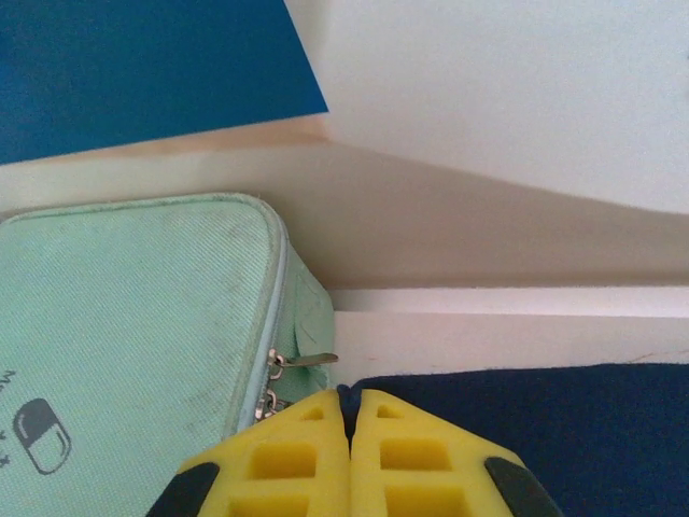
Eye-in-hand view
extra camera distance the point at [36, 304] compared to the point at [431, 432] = 15.1 cm
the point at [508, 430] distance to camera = 15.7 cm
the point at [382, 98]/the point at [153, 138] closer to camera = the point at [382, 98]
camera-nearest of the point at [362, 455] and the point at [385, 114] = the point at [362, 455]
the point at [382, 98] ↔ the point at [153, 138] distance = 11.0 cm
